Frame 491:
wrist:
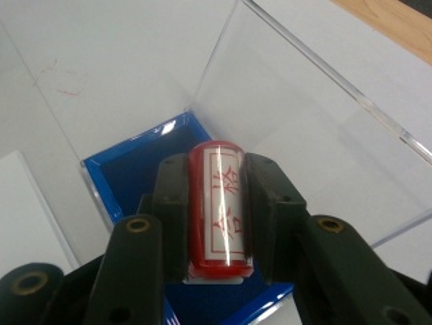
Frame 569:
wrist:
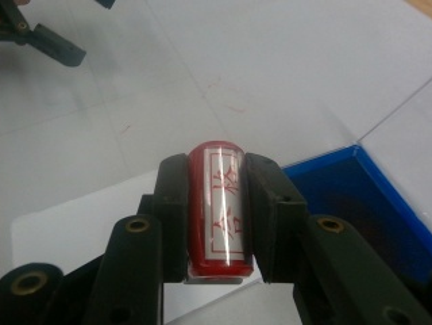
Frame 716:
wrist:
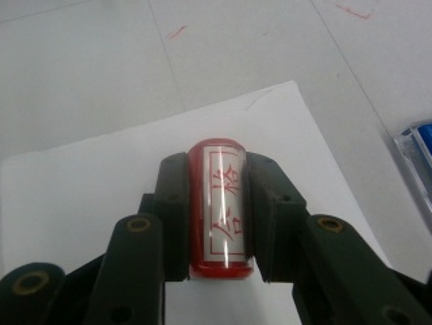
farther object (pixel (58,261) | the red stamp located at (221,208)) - Pixel (58,261)
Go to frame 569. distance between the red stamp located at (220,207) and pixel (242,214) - 0.7 cm
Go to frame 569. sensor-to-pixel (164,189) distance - 8.1 cm
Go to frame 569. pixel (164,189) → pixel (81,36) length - 31.6 cm
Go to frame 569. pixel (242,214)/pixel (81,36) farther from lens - Pixel (81,36)
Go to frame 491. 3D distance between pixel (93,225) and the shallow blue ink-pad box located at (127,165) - 4.4 cm
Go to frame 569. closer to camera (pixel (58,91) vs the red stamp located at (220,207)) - The red stamp located at (220,207)
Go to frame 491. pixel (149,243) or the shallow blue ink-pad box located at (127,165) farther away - The shallow blue ink-pad box located at (127,165)
